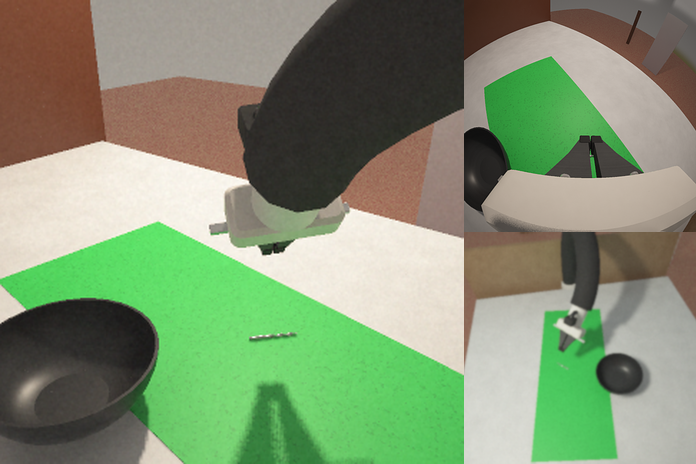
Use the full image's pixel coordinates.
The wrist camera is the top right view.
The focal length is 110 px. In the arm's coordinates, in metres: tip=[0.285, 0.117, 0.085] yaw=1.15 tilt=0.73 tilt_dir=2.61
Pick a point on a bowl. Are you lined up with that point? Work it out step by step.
Bowl: at (482, 165)
Where the gripper would land, going straight down: (580, 154)
Offset right in the image: about -0.230 m
Offset up in the image: about -0.060 m
Image right, in the arm's axes = (cos(yaw), sin(yaw)) = (cos(1.15), sin(1.15)) = (0.408, 0.913)
Image up, in the arm's axes = (-sin(yaw), cos(yaw)) = (-0.913, 0.408)
Move = offset right * image right + offset up * image up = -0.230 * (0.408, 0.913) + (-0.060) * (-0.913, 0.408) = (-0.039, -0.234) m
New position = tip + move = (0.285, 0.117) + (-0.039, -0.234) = (0.246, -0.117) m
Distance to move = sqrt((-0.039)^2 + (-0.234)^2) = 0.237 m
Lined up (within 0.02 m)? 0.237 >= 0.02, so no
